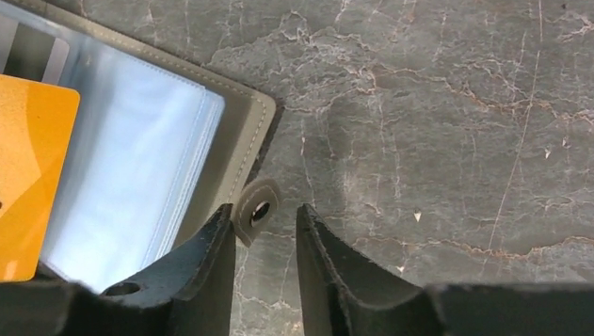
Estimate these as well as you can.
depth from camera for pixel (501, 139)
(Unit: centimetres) Estimated at 17.0 cm.
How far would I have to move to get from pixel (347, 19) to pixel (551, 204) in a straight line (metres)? roughly 0.113 m
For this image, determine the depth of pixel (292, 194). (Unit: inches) Depth: 6.8 in.
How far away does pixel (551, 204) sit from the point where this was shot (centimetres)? It's 17.4 cm away.
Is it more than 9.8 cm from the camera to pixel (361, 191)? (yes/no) yes
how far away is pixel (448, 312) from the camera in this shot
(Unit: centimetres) It's 3.4 cm away.
